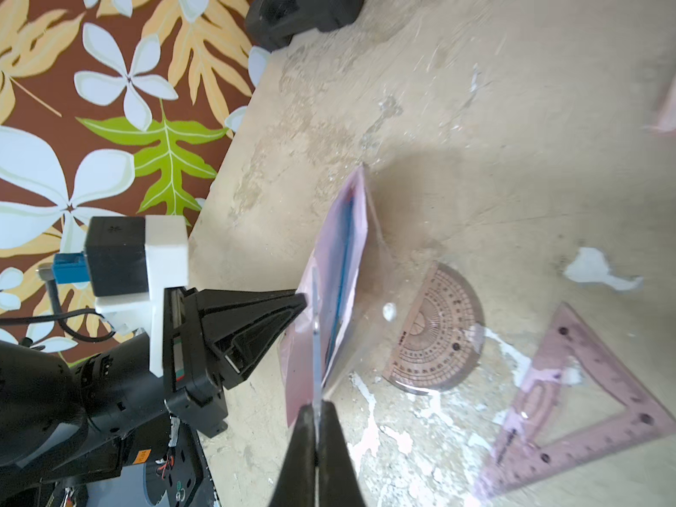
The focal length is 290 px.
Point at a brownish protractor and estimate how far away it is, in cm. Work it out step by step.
Location: (432, 330)
Edge pixels: (418, 393), (467, 282)
Size in the image = √((467 − 418)² + (393 − 282)²) = 121 px
Actual size ≈ 8.6 cm
Depth = focal length × actual size ÷ size in the image = 290 × 8.6 ÷ 121 = 20.6 cm
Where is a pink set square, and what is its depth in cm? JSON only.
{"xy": [571, 402], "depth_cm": 16.2}
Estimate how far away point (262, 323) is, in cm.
23.5
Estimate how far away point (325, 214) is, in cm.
33.7
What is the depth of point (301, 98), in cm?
43.6
